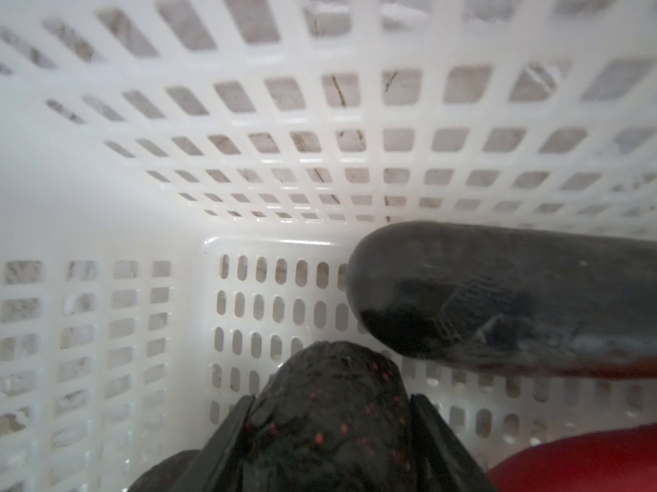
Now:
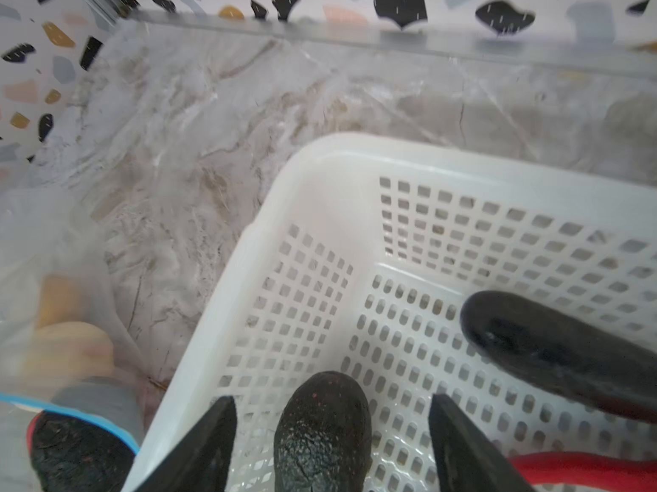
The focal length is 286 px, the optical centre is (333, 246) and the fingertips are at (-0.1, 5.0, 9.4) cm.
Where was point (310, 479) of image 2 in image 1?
out of view
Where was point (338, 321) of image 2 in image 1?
[177, 357]
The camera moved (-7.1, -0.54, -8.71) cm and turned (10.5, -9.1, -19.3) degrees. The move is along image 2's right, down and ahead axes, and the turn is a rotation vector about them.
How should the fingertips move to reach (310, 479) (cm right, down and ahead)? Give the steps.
Same point in image 1: out of view, so can't triangulate
Depth by eye ≈ 15.4 cm
Right of the camera ≈ -1.3 cm
Down from the camera ≈ 11.8 cm
Offset = (right, down, depth) - fingertips = (-1.3, 11.8, 15.4) - (-0.1, 5.0, 9.4) = (-1.2, 6.8, 6.0) cm
Would closing now pinch that exact spot? no
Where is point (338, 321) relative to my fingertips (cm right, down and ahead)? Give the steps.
Same point in image 1: (177, 357)
Lens distortion: small
Corrected for the turn = (177, 357) rotated by (-10.5, 9.1, 19.3) degrees = (187, 357)
Parallax in x = 187 - 338 = -151 px
Pixels from centre = 187 - 333 = -146 px
Depth = (focal length × move right - pixels from centre × move ahead) / parallax = (286 × (-7.1) - (-146) × (-8.71)) / (-151) = (-2030.6 - 1271.66) / (-151) = -3302.26 / (-151) = 21.9 cm
Right of the camera ≈ 0.3 cm
Down from the camera ≈ 5.4 cm
Offset = (right, down, depth) - fingertips = (0.3, 5.4, 21.9) - (-0.1, 5.0, 9.4) = (0.4, 0.4, 12.5) cm
Would closing now pinch that exact spot? no
